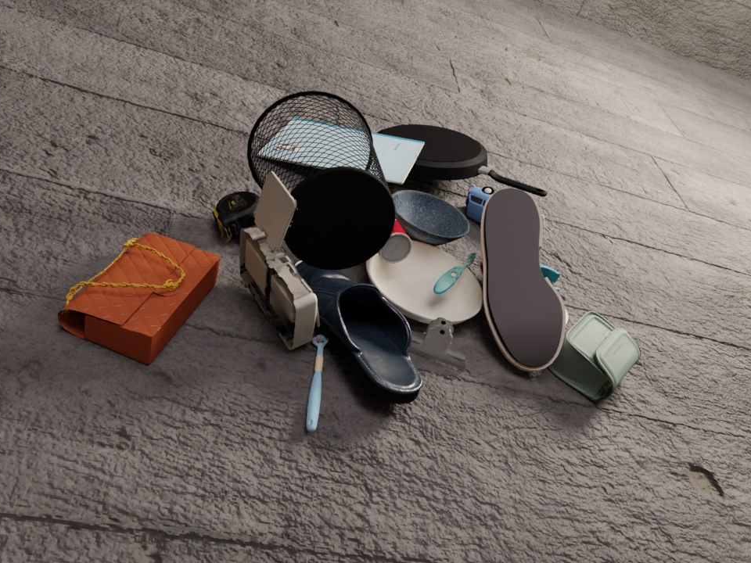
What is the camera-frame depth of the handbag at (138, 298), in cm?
84.0
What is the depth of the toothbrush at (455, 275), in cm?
106.7
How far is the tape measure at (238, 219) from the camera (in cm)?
101.1
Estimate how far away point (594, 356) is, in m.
1.022
